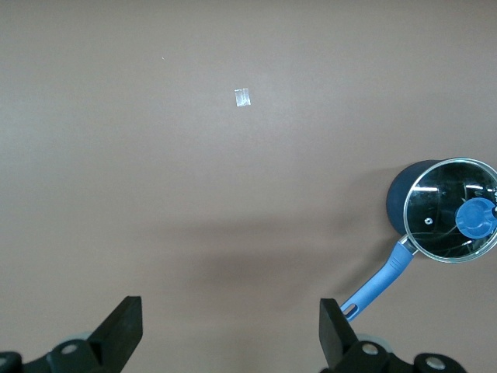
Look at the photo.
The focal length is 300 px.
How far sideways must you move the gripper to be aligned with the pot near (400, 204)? Right by 25.5 cm
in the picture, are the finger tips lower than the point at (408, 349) No
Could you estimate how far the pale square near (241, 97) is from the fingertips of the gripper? Approx. 44.5 cm
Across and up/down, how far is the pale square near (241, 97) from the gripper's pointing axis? Left by 0.7 cm / up by 19.5 cm
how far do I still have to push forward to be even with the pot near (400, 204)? Approx. 33.1 cm
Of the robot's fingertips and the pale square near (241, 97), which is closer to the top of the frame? The pale square near (241, 97)
